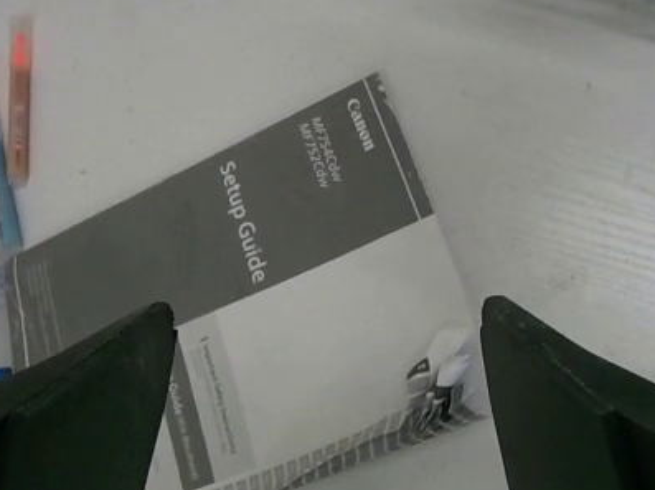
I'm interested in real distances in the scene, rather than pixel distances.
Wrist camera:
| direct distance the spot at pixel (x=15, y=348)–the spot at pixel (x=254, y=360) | 0.15m |
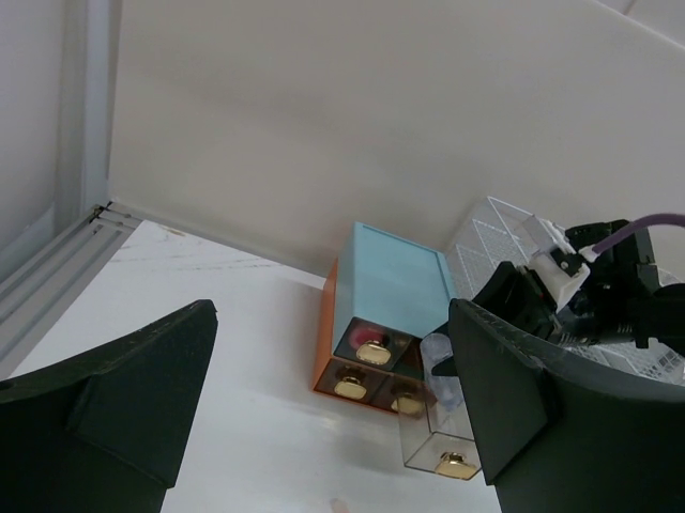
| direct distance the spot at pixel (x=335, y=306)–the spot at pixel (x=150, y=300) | 0.25m |
